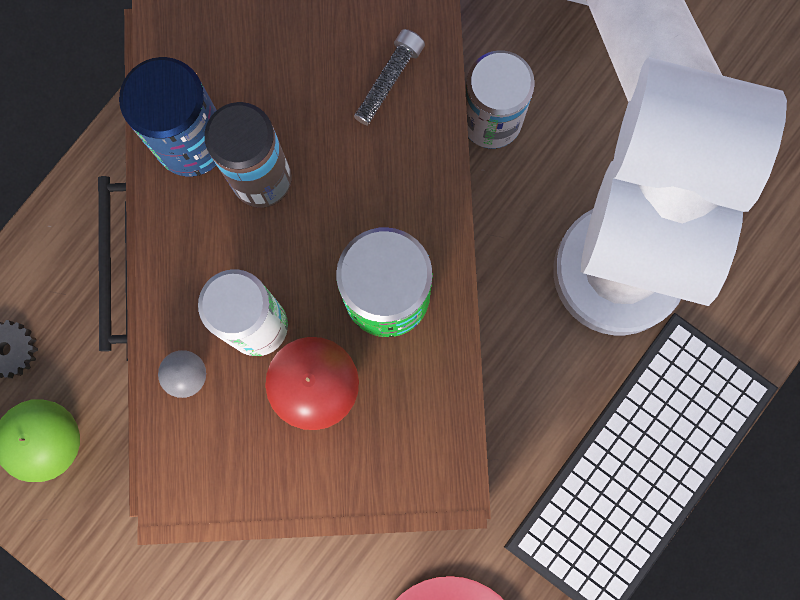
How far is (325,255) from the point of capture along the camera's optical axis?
94.2 cm

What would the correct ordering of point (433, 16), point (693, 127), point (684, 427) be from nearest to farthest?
1. point (693, 127)
2. point (433, 16)
3. point (684, 427)

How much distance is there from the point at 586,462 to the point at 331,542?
0.897 ft

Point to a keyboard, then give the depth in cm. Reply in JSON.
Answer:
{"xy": [641, 466], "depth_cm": 109.9}

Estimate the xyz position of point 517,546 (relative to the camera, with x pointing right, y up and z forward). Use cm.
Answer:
(11.9, -24.9, 109.1)

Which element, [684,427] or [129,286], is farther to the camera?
[684,427]

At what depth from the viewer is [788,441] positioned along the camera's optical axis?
191.9 cm

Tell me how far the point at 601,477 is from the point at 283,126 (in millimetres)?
476

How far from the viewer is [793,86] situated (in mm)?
1175

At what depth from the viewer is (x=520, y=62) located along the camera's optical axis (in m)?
1.054

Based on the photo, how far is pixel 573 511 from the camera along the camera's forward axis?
1.092 meters

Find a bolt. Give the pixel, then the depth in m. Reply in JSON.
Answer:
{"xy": [390, 73], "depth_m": 0.947}

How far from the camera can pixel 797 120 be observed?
1169 mm

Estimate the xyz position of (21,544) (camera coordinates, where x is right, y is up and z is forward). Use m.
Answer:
(-0.389, -0.252, 1.110)

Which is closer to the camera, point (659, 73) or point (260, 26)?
point (659, 73)

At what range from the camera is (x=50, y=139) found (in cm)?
201.5

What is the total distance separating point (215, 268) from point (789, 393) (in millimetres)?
1325

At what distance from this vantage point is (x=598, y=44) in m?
1.184

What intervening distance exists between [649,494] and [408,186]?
412 mm
